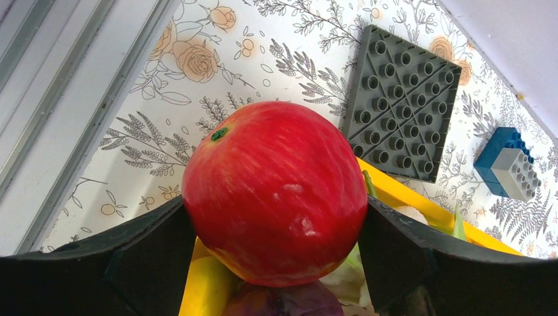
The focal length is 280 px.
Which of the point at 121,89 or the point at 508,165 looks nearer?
the point at 121,89

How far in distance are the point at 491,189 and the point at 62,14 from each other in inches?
18.81

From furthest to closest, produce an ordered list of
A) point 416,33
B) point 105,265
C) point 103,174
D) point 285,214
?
point 416,33, point 103,174, point 285,214, point 105,265

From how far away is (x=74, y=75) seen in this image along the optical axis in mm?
194

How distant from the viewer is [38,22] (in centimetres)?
18.6

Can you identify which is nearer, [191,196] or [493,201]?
[191,196]

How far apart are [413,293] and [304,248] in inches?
1.42

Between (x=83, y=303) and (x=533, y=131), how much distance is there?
522mm

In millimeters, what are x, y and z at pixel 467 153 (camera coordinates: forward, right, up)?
(341, 228, 10)

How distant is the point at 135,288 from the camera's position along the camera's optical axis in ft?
0.27

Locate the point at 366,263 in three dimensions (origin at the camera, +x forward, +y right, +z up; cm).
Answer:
(12.6, 3.9, -4.5)

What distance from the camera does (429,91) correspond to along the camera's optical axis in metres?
0.29

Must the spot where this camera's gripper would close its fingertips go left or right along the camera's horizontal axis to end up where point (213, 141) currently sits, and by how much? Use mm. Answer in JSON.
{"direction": "left", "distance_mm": 25}

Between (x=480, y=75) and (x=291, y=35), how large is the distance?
25.0cm

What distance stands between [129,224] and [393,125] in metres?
0.25

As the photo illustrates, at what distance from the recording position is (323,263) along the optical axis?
0.345 ft

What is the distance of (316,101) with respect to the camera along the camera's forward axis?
0.25m

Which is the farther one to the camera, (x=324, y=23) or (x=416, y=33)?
(x=416, y=33)

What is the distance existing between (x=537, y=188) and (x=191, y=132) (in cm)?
49.7

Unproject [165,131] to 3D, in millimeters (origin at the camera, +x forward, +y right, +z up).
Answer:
(206, -84, 21)

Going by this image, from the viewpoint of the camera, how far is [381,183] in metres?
0.21

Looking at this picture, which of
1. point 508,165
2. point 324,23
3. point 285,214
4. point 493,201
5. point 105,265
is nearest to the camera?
point 105,265

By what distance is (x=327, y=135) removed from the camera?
0.360ft

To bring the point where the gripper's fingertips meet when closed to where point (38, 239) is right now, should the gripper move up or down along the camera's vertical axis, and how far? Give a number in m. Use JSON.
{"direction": "down", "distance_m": 0.035}

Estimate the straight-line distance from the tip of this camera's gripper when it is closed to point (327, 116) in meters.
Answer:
0.13

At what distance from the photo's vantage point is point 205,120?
0.707 feet

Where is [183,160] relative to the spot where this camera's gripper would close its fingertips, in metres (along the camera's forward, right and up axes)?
(0.064, -0.071, 0.019)
